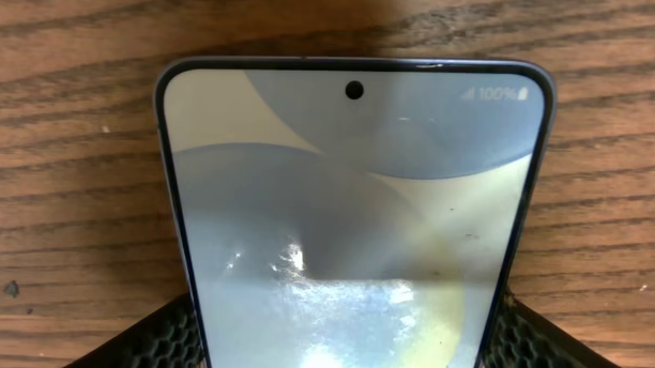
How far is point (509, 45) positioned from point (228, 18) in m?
0.06

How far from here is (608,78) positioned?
70mm

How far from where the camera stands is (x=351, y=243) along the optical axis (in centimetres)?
7.6

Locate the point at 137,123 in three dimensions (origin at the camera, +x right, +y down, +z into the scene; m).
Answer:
(-0.040, -0.013, 0.074)

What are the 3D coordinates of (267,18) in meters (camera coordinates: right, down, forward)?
(-0.011, -0.031, 0.066)

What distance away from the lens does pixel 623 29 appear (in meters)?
0.07

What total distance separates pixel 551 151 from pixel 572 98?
12 mm

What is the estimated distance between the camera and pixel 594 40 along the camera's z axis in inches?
2.65

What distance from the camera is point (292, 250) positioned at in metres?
0.08

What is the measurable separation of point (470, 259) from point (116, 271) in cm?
8.8

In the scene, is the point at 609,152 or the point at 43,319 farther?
the point at 43,319

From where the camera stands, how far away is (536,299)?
0.306 ft

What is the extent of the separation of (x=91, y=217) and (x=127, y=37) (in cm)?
4.4

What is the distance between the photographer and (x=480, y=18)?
6.6 cm

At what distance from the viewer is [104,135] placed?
0.07 meters

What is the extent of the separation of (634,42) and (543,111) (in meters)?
0.02

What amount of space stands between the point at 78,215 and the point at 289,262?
0.173ft

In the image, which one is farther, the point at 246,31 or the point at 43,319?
the point at 43,319

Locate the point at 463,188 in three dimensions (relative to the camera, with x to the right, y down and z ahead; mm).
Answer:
(28, 1, 71)

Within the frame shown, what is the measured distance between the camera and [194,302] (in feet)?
0.27
